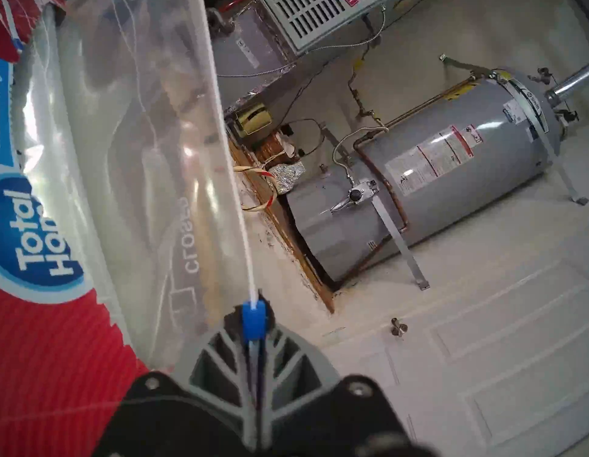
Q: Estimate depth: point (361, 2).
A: 1.110 metres.
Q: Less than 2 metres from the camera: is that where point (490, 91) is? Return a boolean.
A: true
